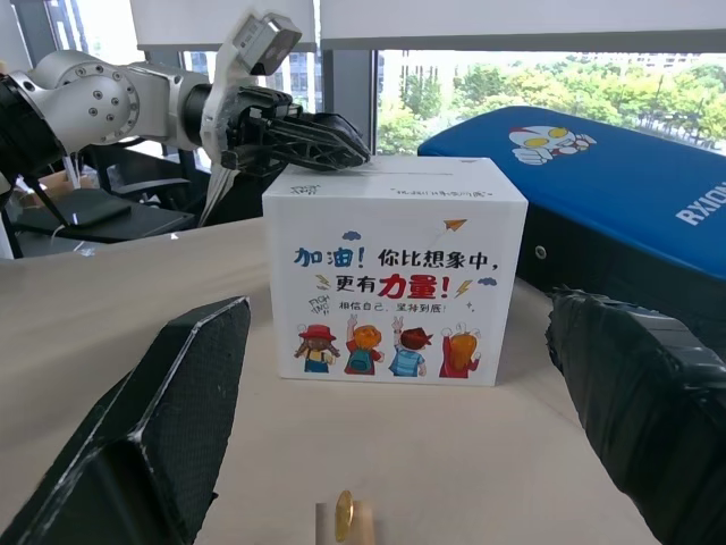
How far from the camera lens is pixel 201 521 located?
7.1 centimetres

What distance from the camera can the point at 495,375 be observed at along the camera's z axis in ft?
1.049

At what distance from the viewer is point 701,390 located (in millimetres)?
61

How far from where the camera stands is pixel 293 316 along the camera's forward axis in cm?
31.8

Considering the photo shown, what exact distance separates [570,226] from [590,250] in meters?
0.025

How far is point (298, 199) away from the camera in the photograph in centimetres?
28.6

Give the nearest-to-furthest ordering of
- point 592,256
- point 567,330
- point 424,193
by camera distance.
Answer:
1. point 567,330
2. point 424,193
3. point 592,256

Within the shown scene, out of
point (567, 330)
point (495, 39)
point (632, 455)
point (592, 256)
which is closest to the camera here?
point (632, 455)

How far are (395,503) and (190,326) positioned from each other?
0.717ft

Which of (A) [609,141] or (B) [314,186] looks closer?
(B) [314,186]

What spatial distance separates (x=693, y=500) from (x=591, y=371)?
0.026 metres

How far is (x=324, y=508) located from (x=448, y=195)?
0.652ft

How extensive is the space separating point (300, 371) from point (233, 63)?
232mm

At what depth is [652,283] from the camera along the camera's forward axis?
0.316m

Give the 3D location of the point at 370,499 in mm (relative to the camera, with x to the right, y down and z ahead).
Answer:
(8, 130, 254)

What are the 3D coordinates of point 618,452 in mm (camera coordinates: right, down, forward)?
(45, 31, 75)

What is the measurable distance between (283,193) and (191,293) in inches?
8.71

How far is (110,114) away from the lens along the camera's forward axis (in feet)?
1.084

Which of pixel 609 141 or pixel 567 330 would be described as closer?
pixel 567 330

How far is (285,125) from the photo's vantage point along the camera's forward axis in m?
0.327

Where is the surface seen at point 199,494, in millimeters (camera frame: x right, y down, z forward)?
(-25, 36, 71)

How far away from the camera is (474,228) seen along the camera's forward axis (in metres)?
0.281

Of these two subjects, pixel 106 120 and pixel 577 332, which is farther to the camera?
pixel 106 120
